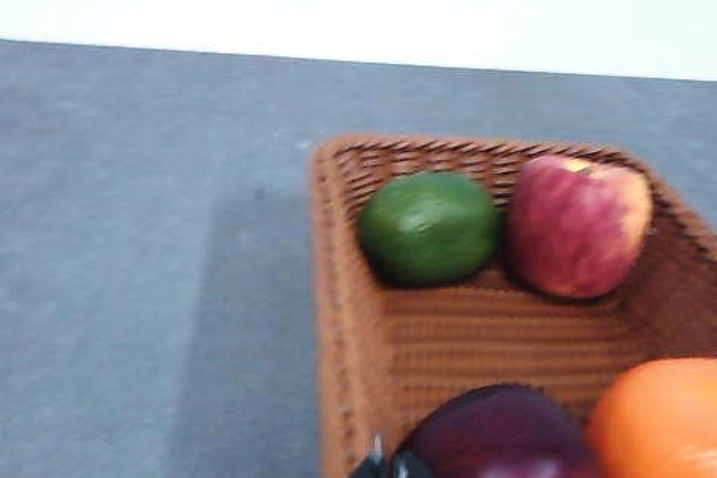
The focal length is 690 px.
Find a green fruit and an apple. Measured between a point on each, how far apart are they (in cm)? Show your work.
Green fruit: pixel (430, 227), depth ≈ 34.0 cm
Apple: pixel (577, 227), depth ≈ 33.5 cm
Gap across the image ≈ 7.1 cm
Depth gap = 34.0 - 33.5 = 0.5 cm
Total distance = √(gap across the image² + depth gap²) = √(7.1² + 0.5²) = 7.1 cm
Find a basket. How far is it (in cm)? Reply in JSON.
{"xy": [498, 349], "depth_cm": 33.8}
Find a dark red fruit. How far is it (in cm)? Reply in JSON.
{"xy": [513, 471], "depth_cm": 20.5}
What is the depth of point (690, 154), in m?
0.586
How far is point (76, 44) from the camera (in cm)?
66.3
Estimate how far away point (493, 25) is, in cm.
68.7
